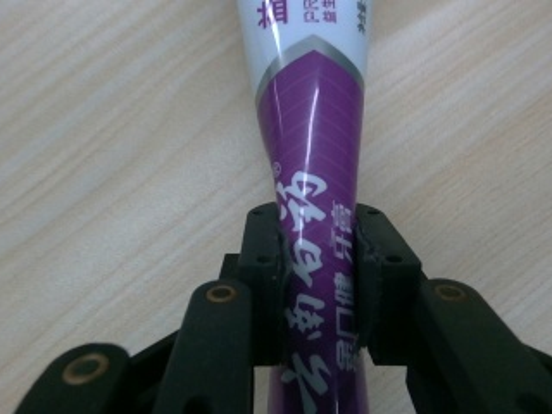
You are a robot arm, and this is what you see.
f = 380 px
Is the spot at (50, 313) nearer than 60 millimetres to the camera or not?
A: Yes
B: No
=> B
As seen in the photo, which lies farther from the camera: the spot at (439, 99) or the spot at (451, 302)?
A: the spot at (451, 302)
B: the spot at (439, 99)
=> B
What distance separates the spot at (62, 216) from the camera?
A: 71 millimetres
B: 38 millimetres
C: 132 millimetres
=> C
